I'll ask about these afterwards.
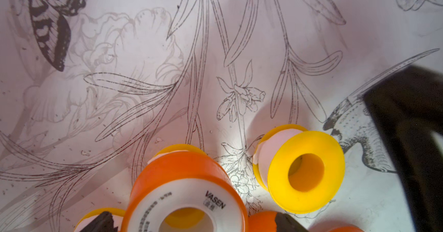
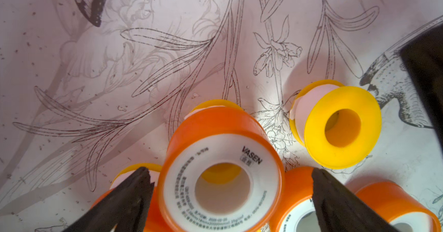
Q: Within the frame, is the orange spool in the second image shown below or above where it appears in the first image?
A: Above.
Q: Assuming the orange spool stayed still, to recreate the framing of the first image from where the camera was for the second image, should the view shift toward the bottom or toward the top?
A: Toward the top.
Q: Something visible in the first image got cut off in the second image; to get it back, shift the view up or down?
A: Up.
